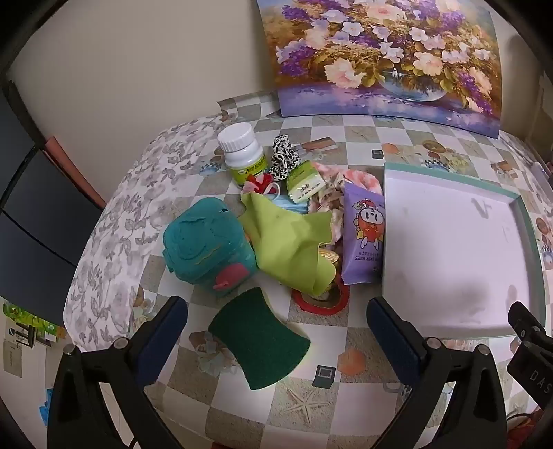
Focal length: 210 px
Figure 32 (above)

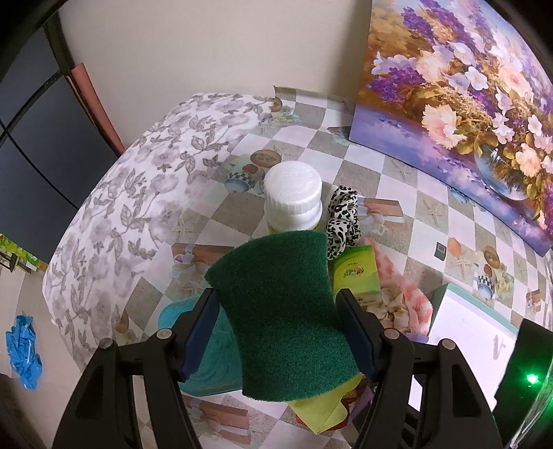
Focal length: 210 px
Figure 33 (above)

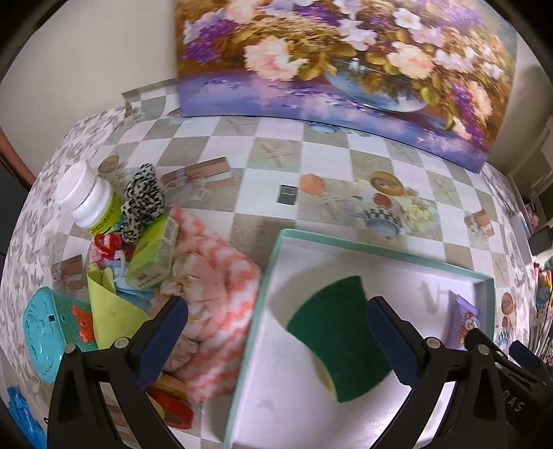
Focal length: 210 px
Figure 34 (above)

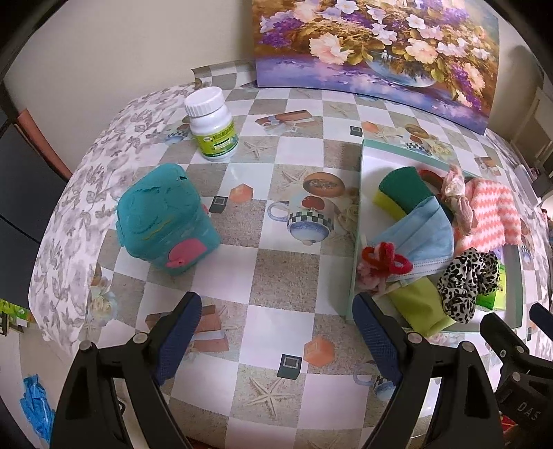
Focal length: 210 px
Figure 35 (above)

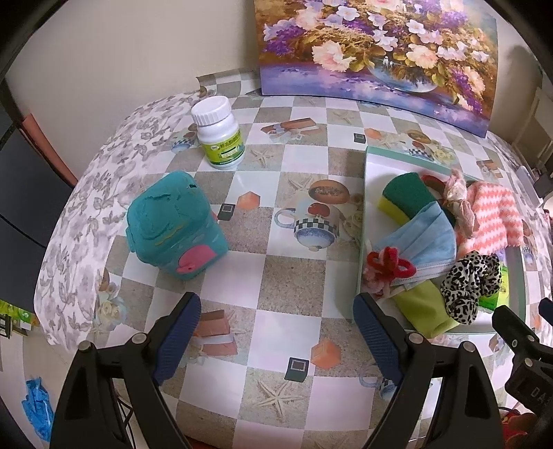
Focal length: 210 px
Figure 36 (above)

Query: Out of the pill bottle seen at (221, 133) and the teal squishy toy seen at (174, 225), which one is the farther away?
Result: Between the pill bottle seen at (221, 133) and the teal squishy toy seen at (174, 225), the greater distance from the camera belongs to the pill bottle.
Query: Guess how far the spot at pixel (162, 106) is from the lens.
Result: The distance from the camera to the spot at pixel (162, 106) is 45.9 centimeters.
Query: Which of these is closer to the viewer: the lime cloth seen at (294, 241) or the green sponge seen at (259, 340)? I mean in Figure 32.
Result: Between the lime cloth seen at (294, 241) and the green sponge seen at (259, 340), the one more in the foreground is the green sponge.
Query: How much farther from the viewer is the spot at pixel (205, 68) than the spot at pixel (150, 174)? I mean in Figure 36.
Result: The spot at pixel (205, 68) is farther from the camera than the spot at pixel (150, 174) by 10.0 centimeters.
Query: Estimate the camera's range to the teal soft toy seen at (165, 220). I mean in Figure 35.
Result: The teal soft toy seen at (165, 220) appears at a camera distance of 15.2 centimeters.
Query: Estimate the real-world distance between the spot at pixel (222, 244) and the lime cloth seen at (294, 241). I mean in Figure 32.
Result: Measured in 3D, the distance from the spot at pixel (222, 244) to the lime cloth seen at (294, 241) is 8.7 centimeters.
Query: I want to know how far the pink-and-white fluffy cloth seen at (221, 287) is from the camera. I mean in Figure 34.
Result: Relative to the camera, the pink-and-white fluffy cloth seen at (221, 287) sits at a depth of 15.3 centimeters.
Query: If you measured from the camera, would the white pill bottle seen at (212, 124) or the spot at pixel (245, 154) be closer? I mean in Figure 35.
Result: Between the spot at pixel (245, 154) and the white pill bottle seen at (212, 124), the nearer to the camera turns out to be the white pill bottle seen at (212, 124).
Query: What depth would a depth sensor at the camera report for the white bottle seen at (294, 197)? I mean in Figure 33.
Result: Looking through the camera, the white bottle seen at (294, 197) is about 16.9 centimeters away.
